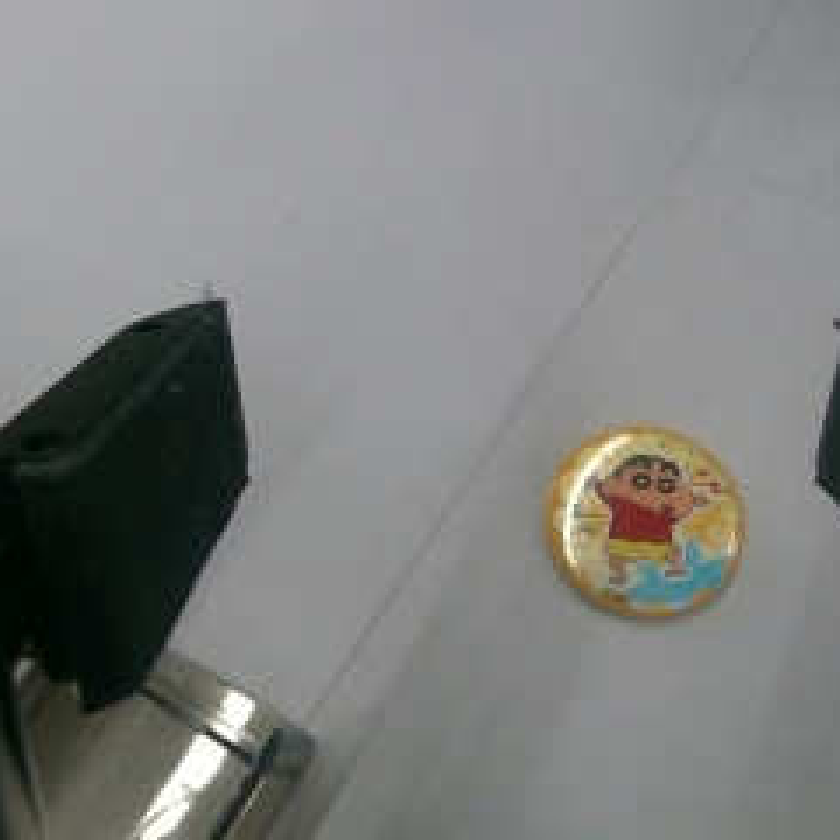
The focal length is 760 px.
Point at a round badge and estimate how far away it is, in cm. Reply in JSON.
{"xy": [645, 516], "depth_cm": 16.8}
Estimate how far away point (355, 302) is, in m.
0.20
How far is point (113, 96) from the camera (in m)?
0.25
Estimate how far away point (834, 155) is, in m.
0.23
